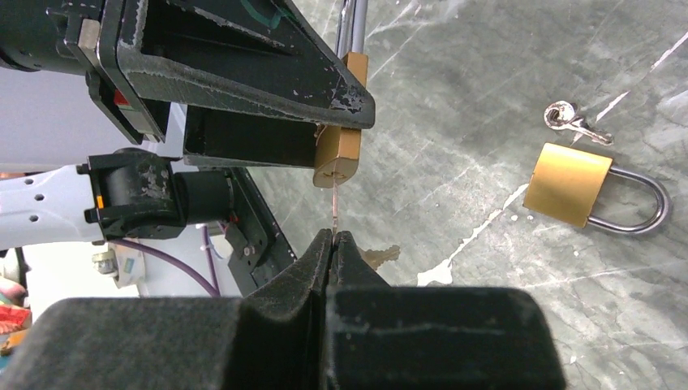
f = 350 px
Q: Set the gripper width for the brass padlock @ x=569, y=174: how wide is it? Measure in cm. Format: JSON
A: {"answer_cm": 3.3}
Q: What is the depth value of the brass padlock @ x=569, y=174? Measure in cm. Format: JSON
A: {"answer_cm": 17.4}
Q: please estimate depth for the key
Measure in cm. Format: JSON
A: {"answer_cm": 18.6}
